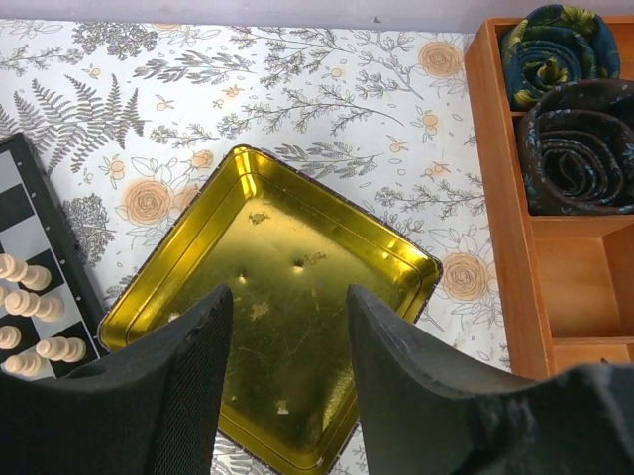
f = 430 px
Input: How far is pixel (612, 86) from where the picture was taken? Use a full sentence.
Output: From the lens, pixel (612, 86) is about 30.4 cm away.
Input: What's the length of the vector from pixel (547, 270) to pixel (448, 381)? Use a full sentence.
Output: The vector from pixel (547, 270) to pixel (448, 381) has a length of 31.8 cm.
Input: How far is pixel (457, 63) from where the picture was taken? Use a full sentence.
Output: Relative to the camera, pixel (457, 63) sits at a depth of 39.9 cm.
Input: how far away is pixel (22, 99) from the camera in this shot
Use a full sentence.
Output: The distance from the camera to pixel (22, 99) is 36.7 cm.
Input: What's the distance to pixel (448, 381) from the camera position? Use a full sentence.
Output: Along the camera's viewing axis, pixel (448, 381) is 6.7 cm out.
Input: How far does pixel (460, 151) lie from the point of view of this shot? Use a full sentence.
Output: The distance from the camera to pixel (460, 151) is 37.4 cm.
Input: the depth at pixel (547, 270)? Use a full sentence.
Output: The distance from the camera to pixel (547, 270) is 34.3 cm.
